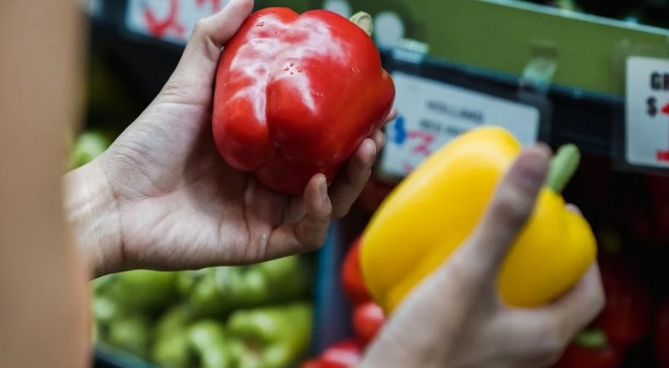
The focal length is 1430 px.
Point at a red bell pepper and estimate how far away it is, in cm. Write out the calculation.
Location: (297, 96)
Edge pixels: (234, 166), (357, 26)
Apparent size = √((357 − 234)² + (166 − 26)²) = 186 px
Actual size ≈ 8.4 cm
Distance = focal length × actual size / apparent size = 1430 × 8.4 / 186 = 64.6 cm
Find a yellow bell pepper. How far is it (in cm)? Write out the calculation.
Location: (458, 213)
Edge pixels: (366, 228), (584, 219)
Apparent size = √((584 − 366)² + (228 − 219)²) = 218 px
Actual size ≈ 10.6 cm
Distance = focal length × actual size / apparent size = 1430 × 10.6 / 218 = 69.5 cm
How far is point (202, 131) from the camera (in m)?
0.695
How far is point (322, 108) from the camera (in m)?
0.631
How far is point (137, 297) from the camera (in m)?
1.028
